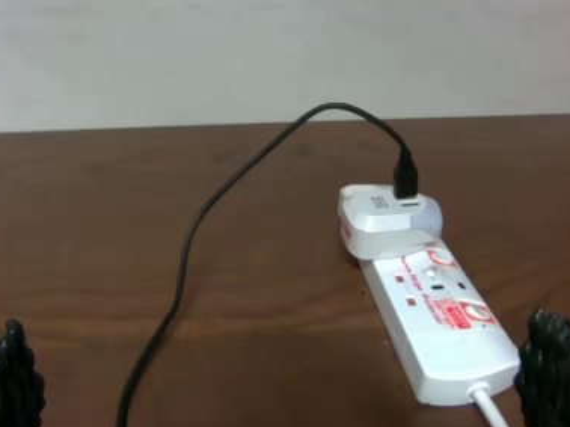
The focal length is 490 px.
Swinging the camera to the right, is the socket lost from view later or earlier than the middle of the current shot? Later.
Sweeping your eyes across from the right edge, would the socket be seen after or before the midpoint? Before.
